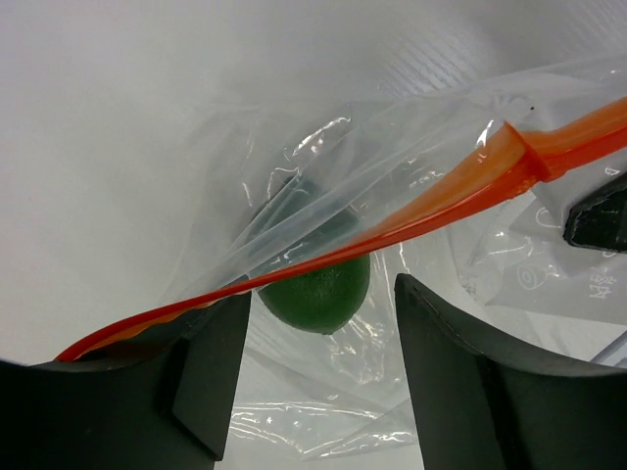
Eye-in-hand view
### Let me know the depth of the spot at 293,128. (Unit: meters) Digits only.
0.233

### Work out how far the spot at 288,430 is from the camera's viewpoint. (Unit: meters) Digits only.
0.275

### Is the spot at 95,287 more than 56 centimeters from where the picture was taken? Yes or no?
no

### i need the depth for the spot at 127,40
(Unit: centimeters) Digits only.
22.9

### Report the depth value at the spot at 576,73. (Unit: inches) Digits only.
8.5

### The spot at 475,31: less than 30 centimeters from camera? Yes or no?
yes

